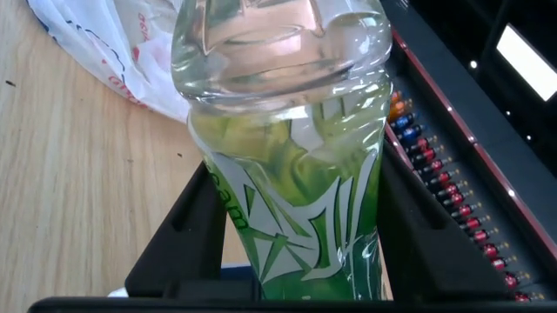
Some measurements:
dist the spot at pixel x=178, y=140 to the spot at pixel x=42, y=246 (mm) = 163
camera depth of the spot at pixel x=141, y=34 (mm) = 302
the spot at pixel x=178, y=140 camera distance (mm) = 292
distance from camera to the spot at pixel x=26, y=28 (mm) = 194
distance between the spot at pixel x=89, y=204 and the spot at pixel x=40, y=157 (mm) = 38
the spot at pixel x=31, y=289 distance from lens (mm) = 131
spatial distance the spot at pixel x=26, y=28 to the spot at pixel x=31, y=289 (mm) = 174
